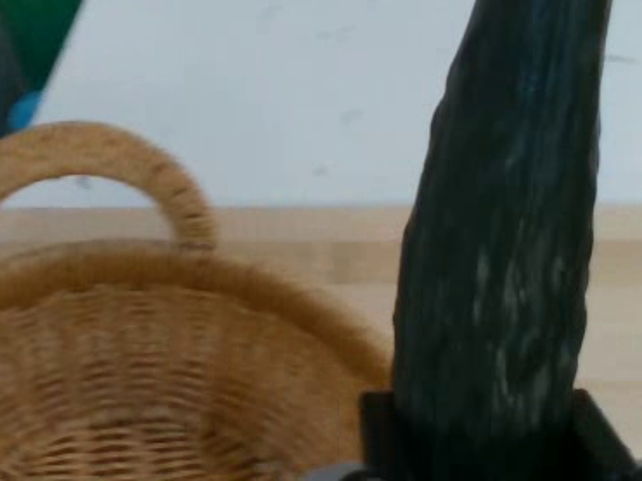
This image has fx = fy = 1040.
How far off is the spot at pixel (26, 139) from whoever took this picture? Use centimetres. 38.0 cm.
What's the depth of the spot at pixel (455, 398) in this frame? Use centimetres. 16.1 cm.
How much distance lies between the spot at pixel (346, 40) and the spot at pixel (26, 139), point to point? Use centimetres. 25.8 cm.
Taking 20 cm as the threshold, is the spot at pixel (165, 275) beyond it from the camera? Yes.
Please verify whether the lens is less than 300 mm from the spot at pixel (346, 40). No.
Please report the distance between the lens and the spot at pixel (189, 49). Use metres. 0.593 m.
